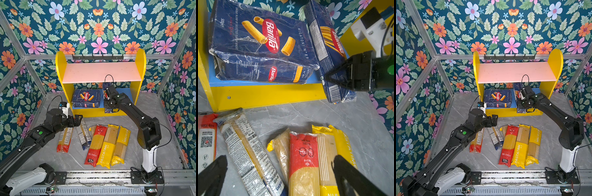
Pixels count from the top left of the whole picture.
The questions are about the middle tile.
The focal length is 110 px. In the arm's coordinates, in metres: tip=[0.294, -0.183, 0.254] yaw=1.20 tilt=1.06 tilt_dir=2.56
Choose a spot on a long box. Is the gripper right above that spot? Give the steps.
Long box: pixel (326, 44)
Where the gripper would land: (248, 168)
Error right in the picture ≈ 0.127 m
Error up in the picture ≈ 0.242 m
Picture right, in the arm's axes = (cos(yaw), sin(yaw)) = (cos(1.20), sin(1.20)) = (0.362, 0.932)
Picture up, in the arm's axes = (-sin(yaw), cos(yaw)) = (-0.932, 0.362)
Move = error right × picture right + error up × picture up = 0.127 × (0.362, 0.932) + 0.242 × (-0.932, 0.362) = (-0.180, 0.206) m
New position = tip + move = (0.294, -0.183) + (-0.180, 0.206) = (0.114, 0.023) m
Length of the move = √((-0.180)² + 0.206²) = 0.274 m
Lined up (within 0.02 m)? 0.274 ≥ 0.02, so no
